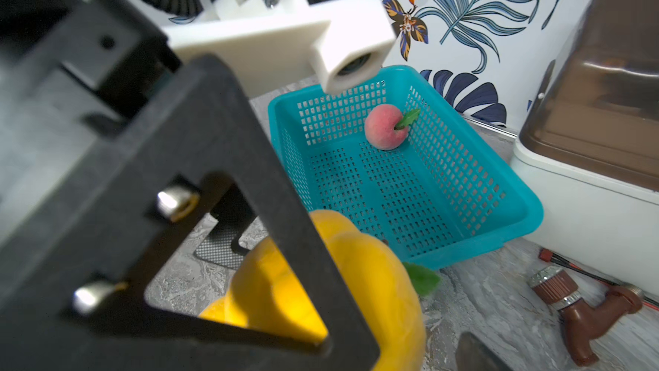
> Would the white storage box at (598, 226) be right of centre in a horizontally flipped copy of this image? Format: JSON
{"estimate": "no"}
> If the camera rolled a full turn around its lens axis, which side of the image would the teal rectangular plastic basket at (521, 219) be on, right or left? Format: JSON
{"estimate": "right"}
